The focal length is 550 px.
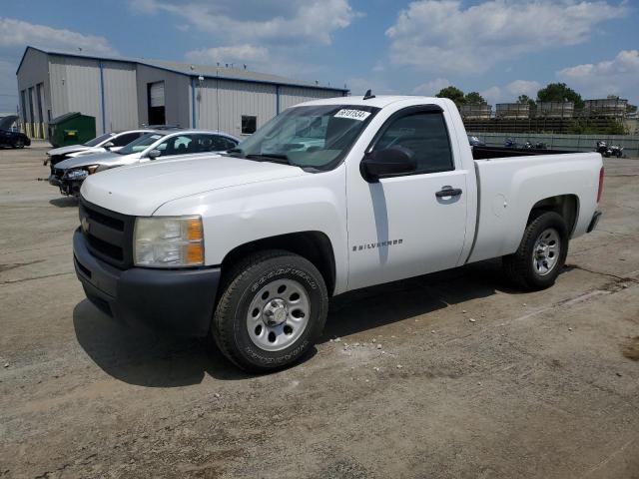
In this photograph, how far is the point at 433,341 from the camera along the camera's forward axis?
15.0 ft

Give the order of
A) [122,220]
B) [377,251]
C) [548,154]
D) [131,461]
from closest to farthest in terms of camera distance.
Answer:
[131,461] → [122,220] → [377,251] → [548,154]

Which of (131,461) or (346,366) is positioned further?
(346,366)

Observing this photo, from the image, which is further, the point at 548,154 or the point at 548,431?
the point at 548,154

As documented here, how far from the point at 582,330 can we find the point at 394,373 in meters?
2.00

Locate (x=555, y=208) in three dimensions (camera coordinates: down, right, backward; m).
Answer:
(-0.35, 2.60, -6.10)

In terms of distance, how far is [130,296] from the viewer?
3.43 m

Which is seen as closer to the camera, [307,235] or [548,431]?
[548,431]

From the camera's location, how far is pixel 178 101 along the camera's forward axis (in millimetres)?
32438

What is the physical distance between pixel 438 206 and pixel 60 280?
13.9 ft

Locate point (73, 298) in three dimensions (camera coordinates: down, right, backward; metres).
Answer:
(0.59, -2.46, -5.54)

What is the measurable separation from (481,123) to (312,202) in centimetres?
6295

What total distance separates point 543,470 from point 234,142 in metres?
10.6

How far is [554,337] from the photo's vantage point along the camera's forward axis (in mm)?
4719

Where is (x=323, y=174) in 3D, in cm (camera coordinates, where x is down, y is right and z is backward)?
(-47, 3, -397)

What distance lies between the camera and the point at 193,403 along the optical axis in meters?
3.54

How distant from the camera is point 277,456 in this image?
3.00 m

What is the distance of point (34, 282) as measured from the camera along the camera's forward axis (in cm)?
607

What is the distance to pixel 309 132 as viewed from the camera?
4.64 meters

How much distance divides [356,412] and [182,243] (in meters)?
1.51

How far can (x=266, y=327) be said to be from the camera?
3889 millimetres

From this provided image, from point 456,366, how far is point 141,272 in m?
2.36

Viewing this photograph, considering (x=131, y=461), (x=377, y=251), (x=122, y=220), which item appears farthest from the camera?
(x=377, y=251)
